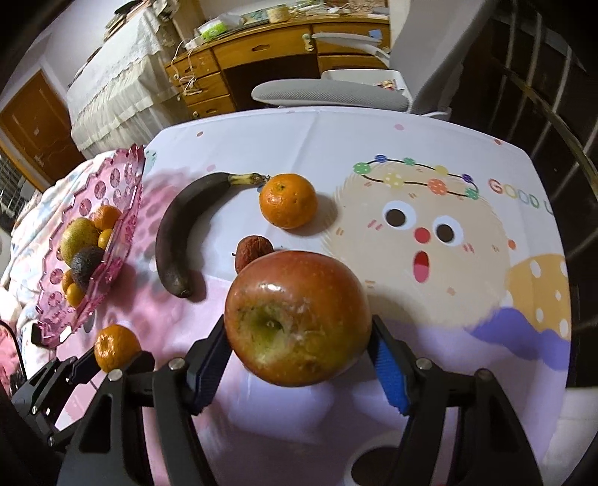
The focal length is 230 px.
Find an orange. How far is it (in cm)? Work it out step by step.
Location: (287, 198)
Edge pixels: (259, 201), (317, 201)
Apparent size = 317 − 259 = 58 px
Actual size ≈ 4.5 cm
Distance = focal length × actual size / apparent size = 230 × 4.5 / 58 = 17.8 cm
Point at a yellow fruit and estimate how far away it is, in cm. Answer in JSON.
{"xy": [104, 237], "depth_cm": 20.4}
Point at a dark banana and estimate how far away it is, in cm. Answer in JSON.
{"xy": [202, 193], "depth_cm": 20.4}
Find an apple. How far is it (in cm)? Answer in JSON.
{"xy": [298, 317], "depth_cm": 8.3}
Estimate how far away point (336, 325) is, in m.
0.08
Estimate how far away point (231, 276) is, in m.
0.18
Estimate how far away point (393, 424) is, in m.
0.11
